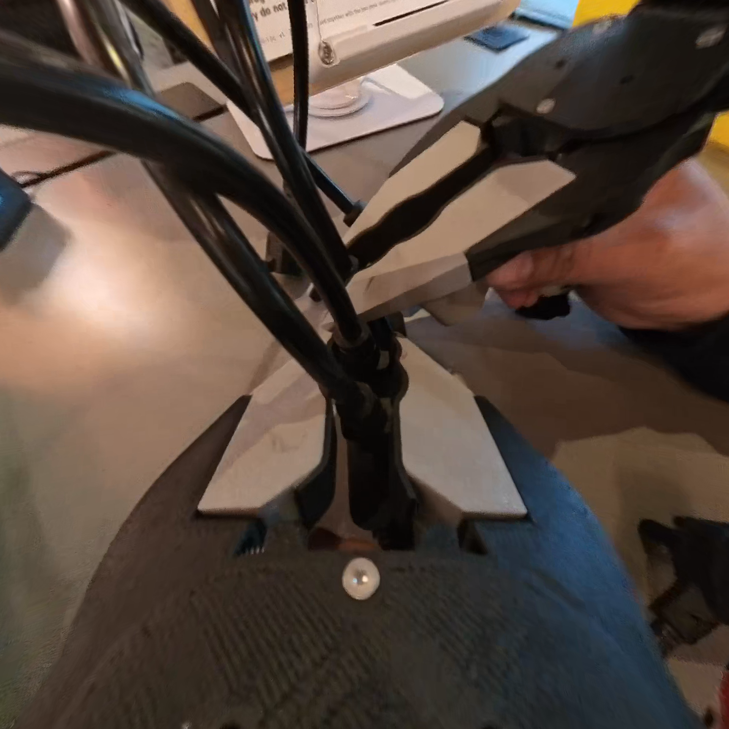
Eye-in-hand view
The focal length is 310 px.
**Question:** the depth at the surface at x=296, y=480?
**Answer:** approx. 2.7 in

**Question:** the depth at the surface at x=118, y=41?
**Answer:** approx. 2.1 in

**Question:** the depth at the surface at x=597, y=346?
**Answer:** approx. 7.9 in

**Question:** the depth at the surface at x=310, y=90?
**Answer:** approx. 9.0 in

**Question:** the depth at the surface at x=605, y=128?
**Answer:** approx. 3.7 in

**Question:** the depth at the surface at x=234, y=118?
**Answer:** approx. 13.9 in

